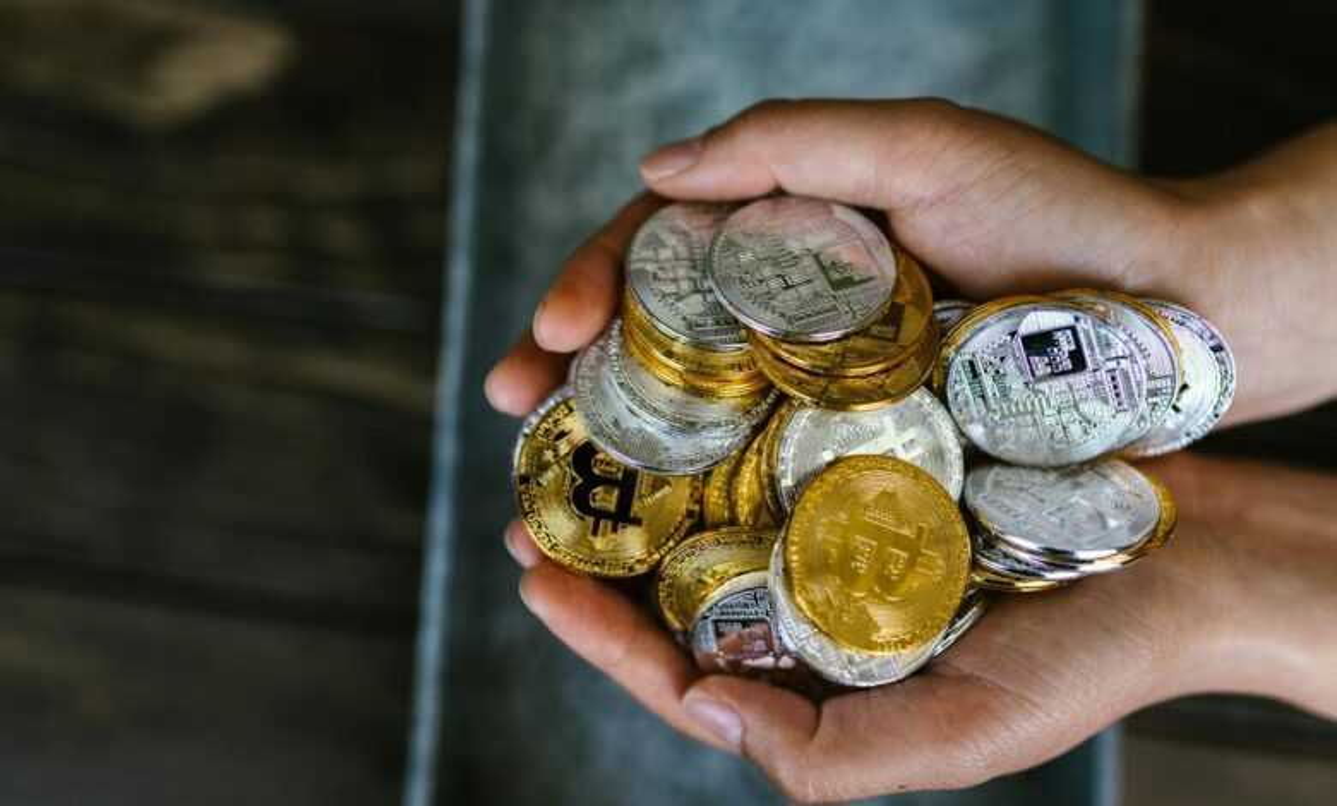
measured distance the silver coin at pixel 1044,384 to the gold bitcoin coin at pixel 878,554 ... 2.0 inches
nearer of the gold bitcoin coin at pixel 878,554 and point 180,400 ... The gold bitcoin coin at pixel 878,554
the silver coin at pixel 1044,384 range from camera ... 12.9 inches
direct distance point 677,486–point 837,530 ... 1.7 inches
estimated depth of point 677,486 ... 13.3 inches
